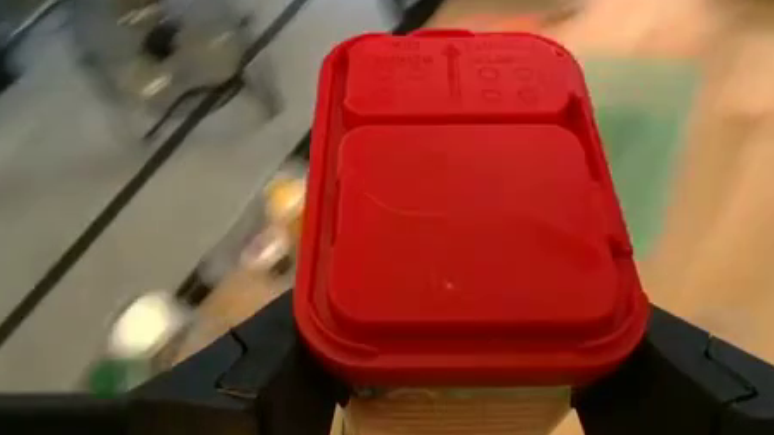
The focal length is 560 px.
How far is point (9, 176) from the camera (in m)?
2.104
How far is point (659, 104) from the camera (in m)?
0.544
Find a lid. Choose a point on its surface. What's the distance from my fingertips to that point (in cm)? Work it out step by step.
Where the fingertips would meet: at (449, 288), depth ≈ 11.0 cm
Lid: at (461, 203), depth ≈ 7.9 cm
Ahead = object depth − fingertip depth = 7.9 − 11.0 = -3.1 cm
Right of the fingertips ≈ -0.1 cm
Down from the fingertips ≈ -1.7 cm
Straight-line distance = √(ahead² + right² + down²) = √((-3.1)² + (-0.1)² + (-1.7)²) = 3.5 cm
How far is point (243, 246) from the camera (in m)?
0.514
